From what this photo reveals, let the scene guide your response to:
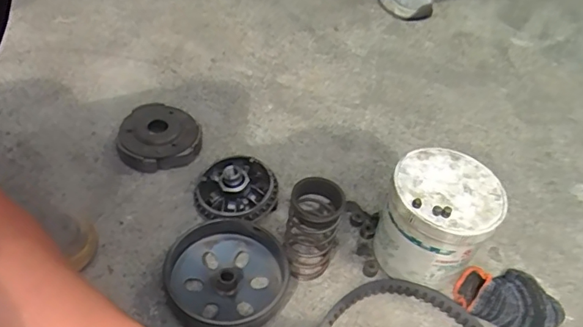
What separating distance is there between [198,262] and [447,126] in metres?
0.442

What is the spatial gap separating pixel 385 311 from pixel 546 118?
47.2 cm

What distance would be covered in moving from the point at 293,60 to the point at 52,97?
382mm

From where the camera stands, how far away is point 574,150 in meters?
0.767

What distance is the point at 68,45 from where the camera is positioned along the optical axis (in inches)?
31.48

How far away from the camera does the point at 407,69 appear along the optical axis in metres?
0.857

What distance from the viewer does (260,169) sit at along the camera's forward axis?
0.635 meters

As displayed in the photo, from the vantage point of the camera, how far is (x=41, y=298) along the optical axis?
333 mm

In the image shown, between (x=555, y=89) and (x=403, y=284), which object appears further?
(x=555, y=89)

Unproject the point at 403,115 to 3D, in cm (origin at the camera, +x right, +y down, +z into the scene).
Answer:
(17.6, -7.6, 77.7)

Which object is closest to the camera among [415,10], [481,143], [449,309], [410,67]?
[449,309]

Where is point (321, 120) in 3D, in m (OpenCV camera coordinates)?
(0.046, -0.066, 0.751)

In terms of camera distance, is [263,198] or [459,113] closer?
[263,198]

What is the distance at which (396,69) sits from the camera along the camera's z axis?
85.5 cm

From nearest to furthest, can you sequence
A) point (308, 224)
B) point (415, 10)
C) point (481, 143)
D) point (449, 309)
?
1. point (308, 224)
2. point (449, 309)
3. point (481, 143)
4. point (415, 10)

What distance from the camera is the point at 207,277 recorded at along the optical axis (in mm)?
557

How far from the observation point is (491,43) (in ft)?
3.075

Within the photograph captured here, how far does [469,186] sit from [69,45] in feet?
2.142

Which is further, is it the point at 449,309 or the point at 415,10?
the point at 415,10

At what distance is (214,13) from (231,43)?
9.0 centimetres

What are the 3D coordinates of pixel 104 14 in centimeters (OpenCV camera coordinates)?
(-32.8, -26.1, 86.2)

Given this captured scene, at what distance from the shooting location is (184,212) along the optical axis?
0.615 meters

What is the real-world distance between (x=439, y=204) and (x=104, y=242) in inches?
14.85
